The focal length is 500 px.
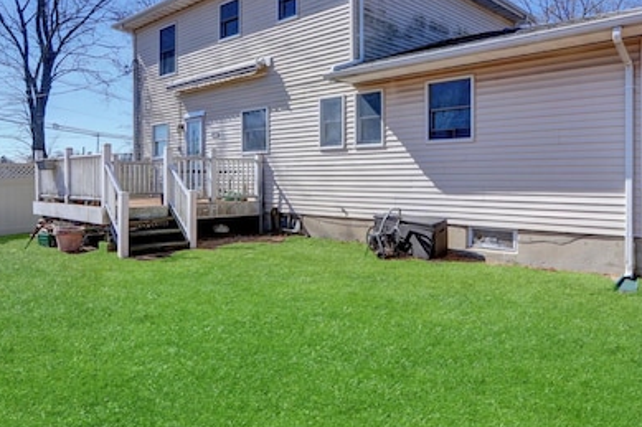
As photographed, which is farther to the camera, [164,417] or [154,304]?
[154,304]

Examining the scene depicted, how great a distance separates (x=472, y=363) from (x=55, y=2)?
2106cm

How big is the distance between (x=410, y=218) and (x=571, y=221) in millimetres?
2446

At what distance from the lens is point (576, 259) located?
7.10m

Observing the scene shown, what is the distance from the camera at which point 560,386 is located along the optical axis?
3.33 m

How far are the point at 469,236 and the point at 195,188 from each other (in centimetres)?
522

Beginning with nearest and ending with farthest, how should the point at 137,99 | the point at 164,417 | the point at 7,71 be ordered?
the point at 164,417
the point at 137,99
the point at 7,71

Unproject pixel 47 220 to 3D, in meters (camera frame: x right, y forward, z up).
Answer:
(-6.43, 11.73, -0.14)

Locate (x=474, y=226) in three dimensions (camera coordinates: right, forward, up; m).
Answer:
(2.49, 8.10, -0.20)

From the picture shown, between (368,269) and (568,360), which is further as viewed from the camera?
(368,269)

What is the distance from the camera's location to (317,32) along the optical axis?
33.3 ft

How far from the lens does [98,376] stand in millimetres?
3503

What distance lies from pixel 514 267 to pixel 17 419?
6329mm

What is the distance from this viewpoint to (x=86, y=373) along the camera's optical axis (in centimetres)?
356

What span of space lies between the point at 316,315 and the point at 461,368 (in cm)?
159

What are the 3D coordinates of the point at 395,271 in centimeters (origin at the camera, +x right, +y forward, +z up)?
(103, 698, -79)

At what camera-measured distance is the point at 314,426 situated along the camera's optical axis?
2839 millimetres

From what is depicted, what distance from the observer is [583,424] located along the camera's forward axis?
9.36ft

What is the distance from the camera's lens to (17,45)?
18.7 m

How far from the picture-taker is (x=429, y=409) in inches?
119

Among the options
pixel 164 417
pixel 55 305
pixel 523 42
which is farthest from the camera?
pixel 523 42

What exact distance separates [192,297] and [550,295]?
156 inches

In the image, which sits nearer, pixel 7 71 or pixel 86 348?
pixel 86 348
